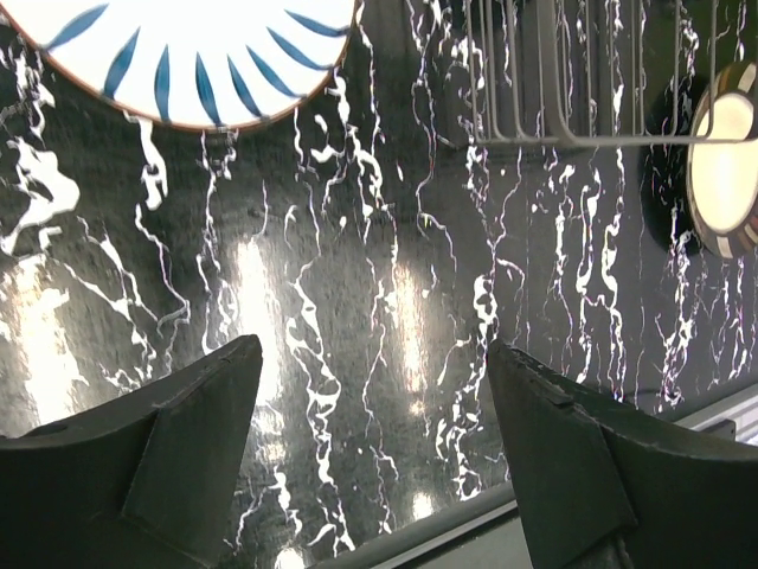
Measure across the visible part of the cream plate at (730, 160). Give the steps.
Real size ~ 20.7 cm
Edges: (721, 70), (721, 256)
Size in pixels = 256 - 70 = 186 px
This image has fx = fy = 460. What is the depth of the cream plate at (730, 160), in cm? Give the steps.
Depth = focal length * real size / size in pixels = 460 * 20.7 / 186 = 51.2 cm
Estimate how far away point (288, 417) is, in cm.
32.6
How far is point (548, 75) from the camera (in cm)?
40.7
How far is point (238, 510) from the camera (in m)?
0.316
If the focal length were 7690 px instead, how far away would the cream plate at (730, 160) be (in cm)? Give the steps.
Depth = focal length * real size / size in pixels = 7690 * 20.7 / 186 = 855.8 cm
